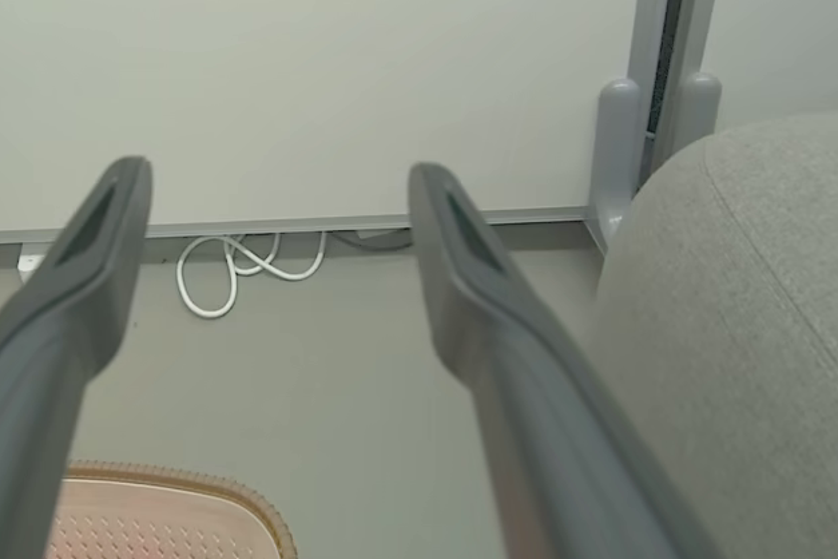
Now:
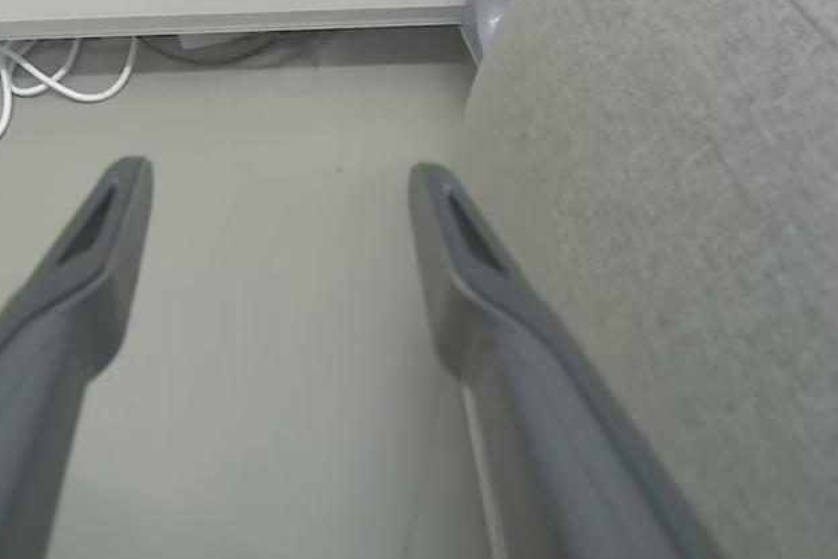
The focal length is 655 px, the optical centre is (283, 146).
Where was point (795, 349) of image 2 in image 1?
[755, 404]
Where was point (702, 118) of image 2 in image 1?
[716, 302]
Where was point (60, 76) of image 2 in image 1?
[270, 260]
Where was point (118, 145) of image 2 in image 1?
[319, 314]
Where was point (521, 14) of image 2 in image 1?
[626, 235]
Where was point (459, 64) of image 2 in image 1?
[588, 251]
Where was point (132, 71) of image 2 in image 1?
[324, 256]
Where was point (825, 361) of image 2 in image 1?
[765, 407]
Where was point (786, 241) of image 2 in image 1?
[750, 358]
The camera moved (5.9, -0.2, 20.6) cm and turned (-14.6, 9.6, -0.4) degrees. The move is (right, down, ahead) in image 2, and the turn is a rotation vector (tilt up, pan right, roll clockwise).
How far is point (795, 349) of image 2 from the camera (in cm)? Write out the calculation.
In image 1: (755, 404)
Lens distortion: too large to triangulate
Depth ≈ 11.7 cm
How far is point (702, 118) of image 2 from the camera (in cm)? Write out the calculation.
In image 1: (716, 302)
Lens distortion: too large to triangulate
Depth ≈ 15.4 cm
